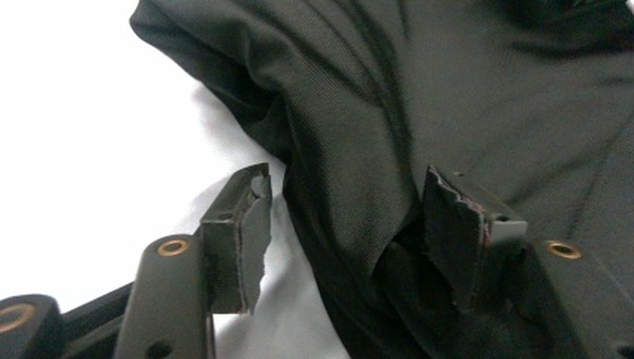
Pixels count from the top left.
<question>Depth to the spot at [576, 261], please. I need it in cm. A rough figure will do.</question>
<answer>6 cm</answer>
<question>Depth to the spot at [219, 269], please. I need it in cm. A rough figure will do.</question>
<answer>7 cm</answer>
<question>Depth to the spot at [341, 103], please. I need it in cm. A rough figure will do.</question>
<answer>10 cm</answer>
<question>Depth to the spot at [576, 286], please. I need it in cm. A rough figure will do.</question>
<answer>6 cm</answer>
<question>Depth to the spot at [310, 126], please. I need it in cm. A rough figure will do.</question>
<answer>9 cm</answer>
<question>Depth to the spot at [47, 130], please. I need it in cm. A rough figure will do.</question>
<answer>11 cm</answer>
